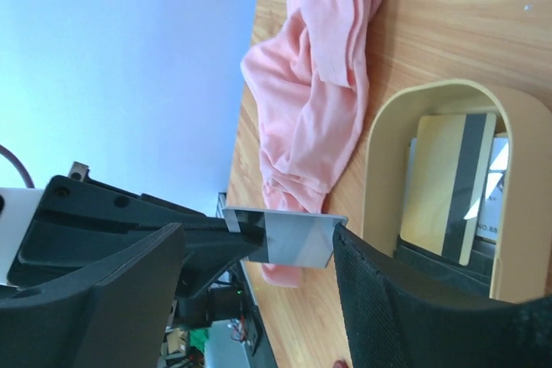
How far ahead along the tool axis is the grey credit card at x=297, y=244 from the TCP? 8 mm
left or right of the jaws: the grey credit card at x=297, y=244 Right
